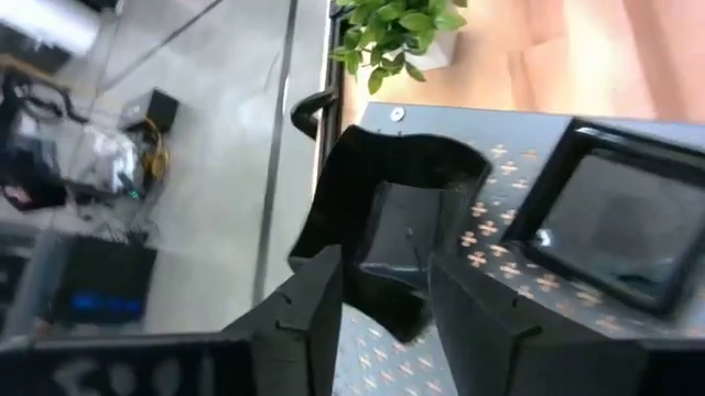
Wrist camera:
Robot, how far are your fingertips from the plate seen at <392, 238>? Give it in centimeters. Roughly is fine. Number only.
9
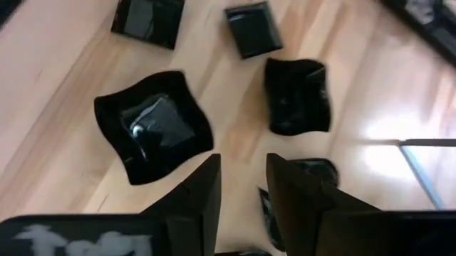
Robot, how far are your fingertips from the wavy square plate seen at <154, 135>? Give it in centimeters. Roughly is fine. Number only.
13
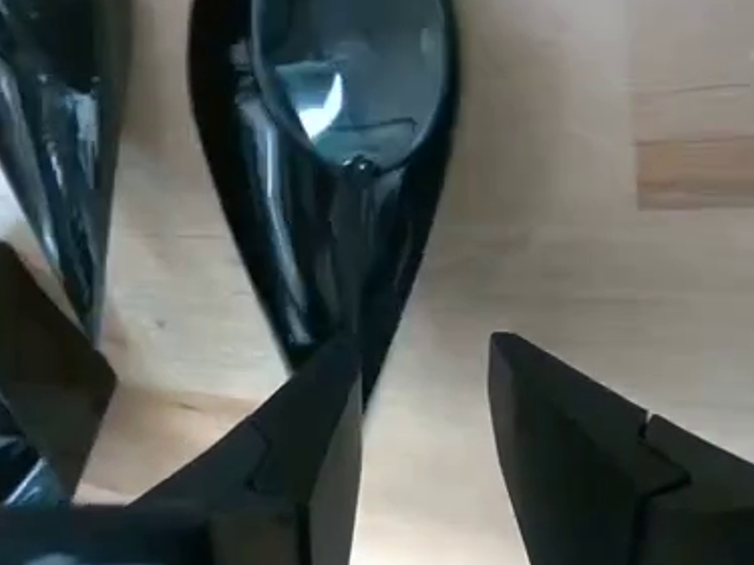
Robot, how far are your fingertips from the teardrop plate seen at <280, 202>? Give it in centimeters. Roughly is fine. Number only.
4
